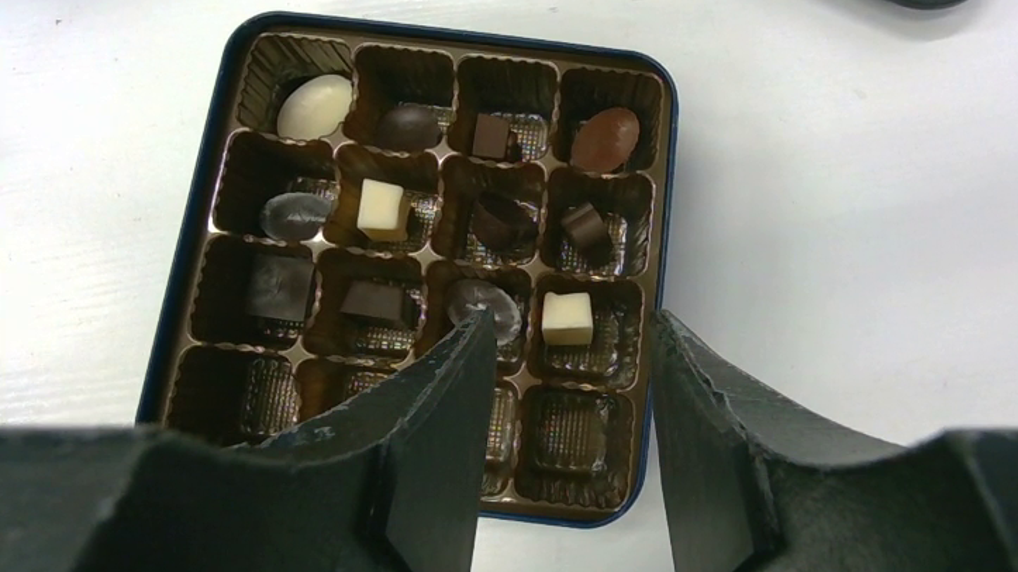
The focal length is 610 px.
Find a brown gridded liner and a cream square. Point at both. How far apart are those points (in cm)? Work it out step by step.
Brown gridded liner: pixel (262, 371), depth ≈ 26.7 cm
Cream square: pixel (383, 214), depth ≈ 25.2 cm
Gap in the image plane ≈ 9.0 cm
Depth gap = 26.7 - 25.2 = 1.5 cm
Total distance = √(gap in the image plane² + depth gap²) = √(9.0² + 1.5²) = 9.1 cm
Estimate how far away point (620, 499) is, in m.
0.221
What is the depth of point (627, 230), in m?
0.281
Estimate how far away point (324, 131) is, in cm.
27.3
